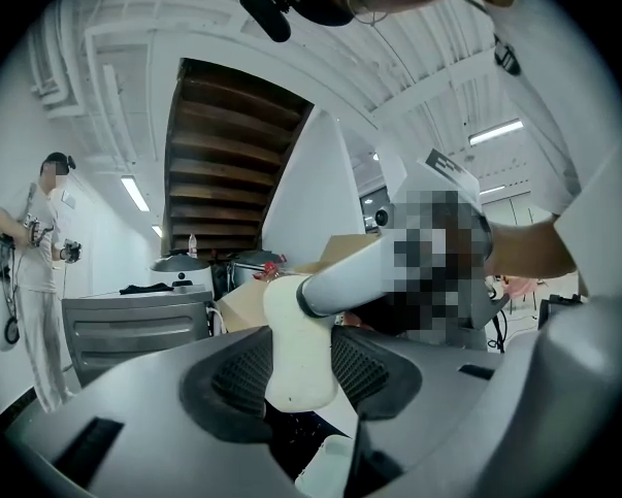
Which is the closer of the two, point 231,141 or point 379,197?
Answer: point 231,141
Could you check which is nearer to the camera, point 356,314 or point 220,132?
Answer: point 356,314
In this picture, how far from the camera is point 236,247, in m?
Answer: 2.24
